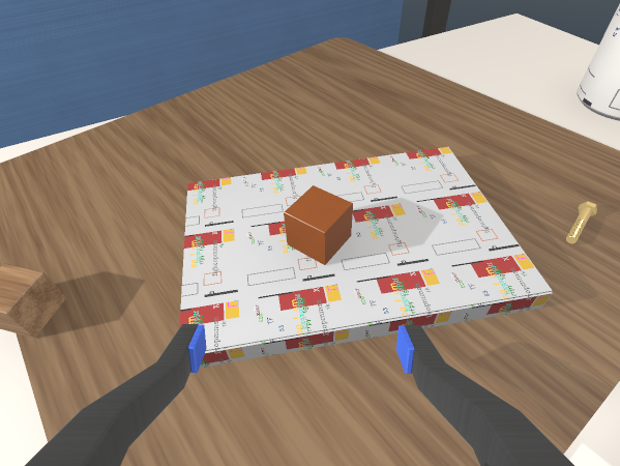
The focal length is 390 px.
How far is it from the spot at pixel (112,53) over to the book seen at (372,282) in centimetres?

56.3 cm.

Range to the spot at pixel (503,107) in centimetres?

36.3 cm.

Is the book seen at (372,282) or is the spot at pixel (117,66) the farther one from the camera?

The spot at pixel (117,66).

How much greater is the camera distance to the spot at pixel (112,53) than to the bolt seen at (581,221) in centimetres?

31.8 cm.

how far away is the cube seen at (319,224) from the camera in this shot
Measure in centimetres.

20.9 cm.

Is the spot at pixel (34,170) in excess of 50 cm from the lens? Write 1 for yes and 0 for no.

0

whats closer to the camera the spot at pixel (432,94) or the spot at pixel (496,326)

The spot at pixel (496,326).

